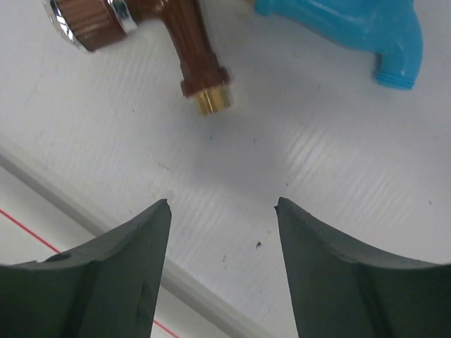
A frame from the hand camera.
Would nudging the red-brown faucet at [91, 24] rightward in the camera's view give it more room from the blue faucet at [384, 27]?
No.
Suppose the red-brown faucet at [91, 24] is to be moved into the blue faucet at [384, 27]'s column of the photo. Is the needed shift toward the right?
Yes.
